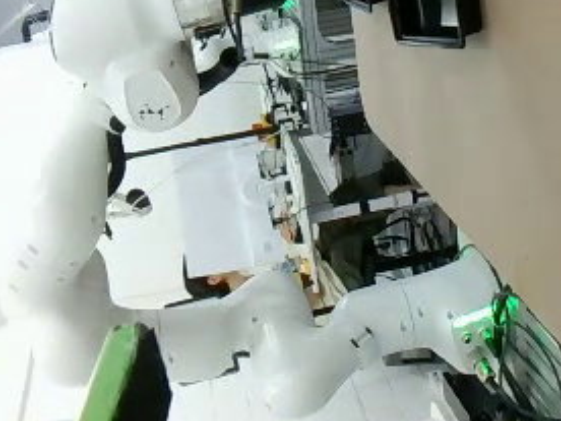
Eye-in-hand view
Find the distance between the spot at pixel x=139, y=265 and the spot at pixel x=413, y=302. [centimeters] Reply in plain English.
The vector from the spot at pixel x=139, y=265 to the spot at pixel x=413, y=302 has a length of 241.5 cm.

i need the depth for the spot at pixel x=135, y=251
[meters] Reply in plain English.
Seen from the camera, the spot at pixel x=135, y=251 lies at a depth of 3.326 m.

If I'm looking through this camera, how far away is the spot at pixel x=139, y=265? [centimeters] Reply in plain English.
In camera coordinates, the spot at pixel x=139, y=265 has a depth of 335.1 cm.

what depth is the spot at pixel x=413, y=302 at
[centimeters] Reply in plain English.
From the lens, the spot at pixel x=413, y=302 is about 109.4 cm away.

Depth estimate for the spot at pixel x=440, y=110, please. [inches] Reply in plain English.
The distance from the camera to the spot at pixel x=440, y=110 is 30.7 in.

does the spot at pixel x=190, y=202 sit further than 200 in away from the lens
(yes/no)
no

